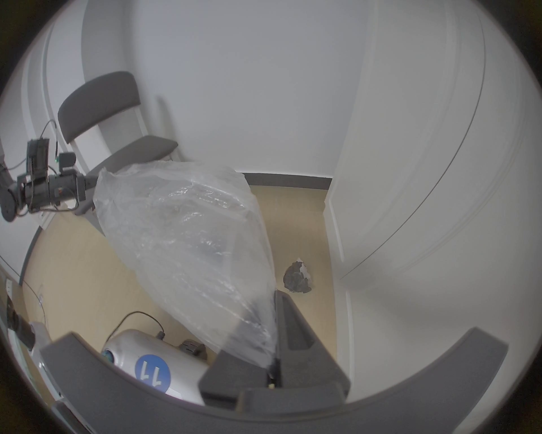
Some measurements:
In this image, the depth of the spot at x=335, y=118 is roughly 57 cm.
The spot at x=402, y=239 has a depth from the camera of 20 cm.
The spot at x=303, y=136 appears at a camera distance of 67 cm.
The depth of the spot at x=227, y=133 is 67 cm.
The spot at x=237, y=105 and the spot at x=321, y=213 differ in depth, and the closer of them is the spot at x=237, y=105.
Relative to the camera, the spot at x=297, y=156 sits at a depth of 76 cm.
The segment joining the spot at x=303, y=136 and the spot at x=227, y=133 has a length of 38 cm.
